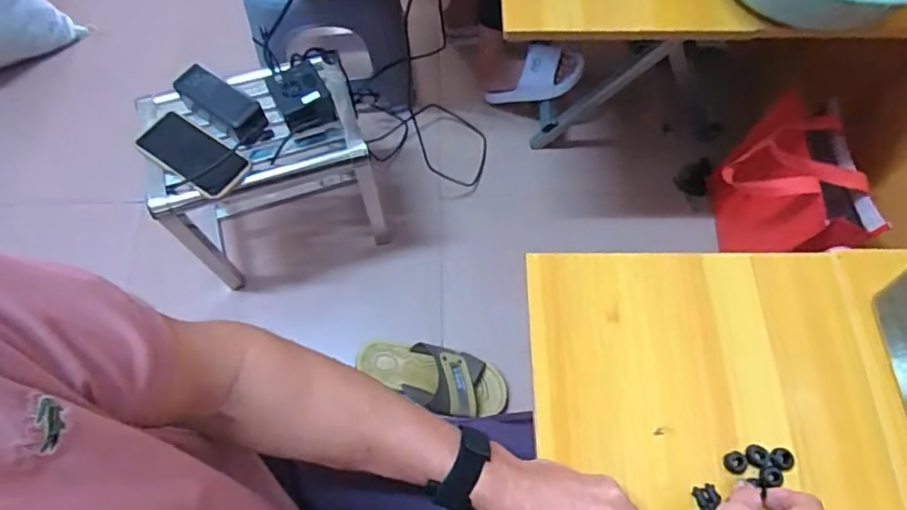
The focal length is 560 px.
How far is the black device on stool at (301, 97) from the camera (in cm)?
80.3
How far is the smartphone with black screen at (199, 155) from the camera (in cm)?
77.6
